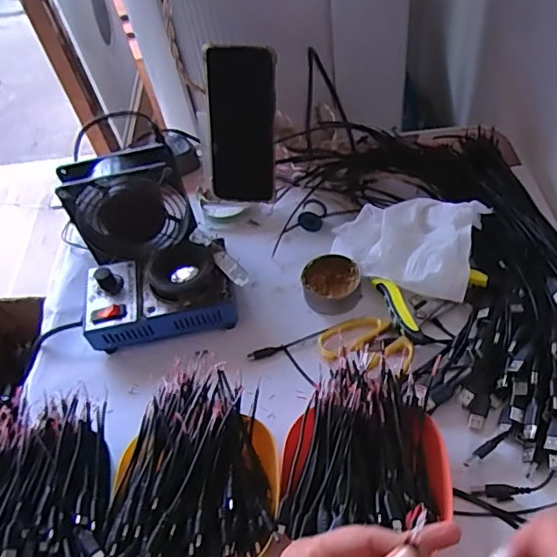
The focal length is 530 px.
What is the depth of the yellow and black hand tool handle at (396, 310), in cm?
54.3
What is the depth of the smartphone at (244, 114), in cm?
61.1
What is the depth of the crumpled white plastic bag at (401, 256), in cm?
56.3
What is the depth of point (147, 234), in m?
0.504
